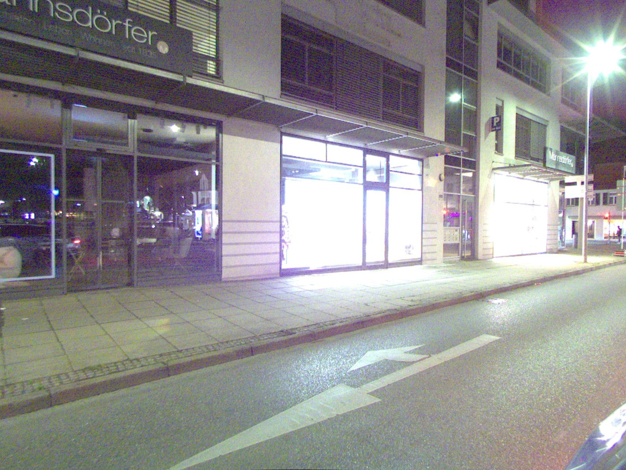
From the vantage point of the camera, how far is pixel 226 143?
863 cm

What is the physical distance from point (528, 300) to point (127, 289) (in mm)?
7944

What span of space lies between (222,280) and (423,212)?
7636 mm

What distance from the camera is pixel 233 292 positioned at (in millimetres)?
7469

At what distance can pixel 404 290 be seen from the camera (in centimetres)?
841

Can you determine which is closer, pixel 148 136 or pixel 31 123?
pixel 31 123

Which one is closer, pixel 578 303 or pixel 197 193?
pixel 578 303

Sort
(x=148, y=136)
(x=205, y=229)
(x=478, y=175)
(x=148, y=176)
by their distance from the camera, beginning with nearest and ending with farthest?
(x=148, y=136)
(x=205, y=229)
(x=148, y=176)
(x=478, y=175)

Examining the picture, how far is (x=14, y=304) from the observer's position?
5799 millimetres

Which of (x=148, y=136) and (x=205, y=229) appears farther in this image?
(x=205, y=229)

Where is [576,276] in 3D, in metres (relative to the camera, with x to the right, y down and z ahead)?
(8.01, 1.21, 12.10)

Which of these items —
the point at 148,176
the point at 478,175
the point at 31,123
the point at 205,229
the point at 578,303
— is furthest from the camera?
the point at 478,175

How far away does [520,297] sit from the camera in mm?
8445

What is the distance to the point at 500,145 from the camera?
1745 centimetres

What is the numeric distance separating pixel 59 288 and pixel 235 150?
438cm

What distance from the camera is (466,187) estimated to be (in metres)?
16.5

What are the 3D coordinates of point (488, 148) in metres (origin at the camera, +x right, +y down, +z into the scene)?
(7.29, -3.45, 16.36)

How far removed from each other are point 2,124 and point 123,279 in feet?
15.5

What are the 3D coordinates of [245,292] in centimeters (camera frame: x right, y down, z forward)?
(-130, 107, 746)

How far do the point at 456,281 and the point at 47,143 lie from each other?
9150 millimetres

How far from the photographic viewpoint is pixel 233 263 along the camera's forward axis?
29.0ft

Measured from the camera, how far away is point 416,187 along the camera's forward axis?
13250 mm

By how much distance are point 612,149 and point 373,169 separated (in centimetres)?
4515
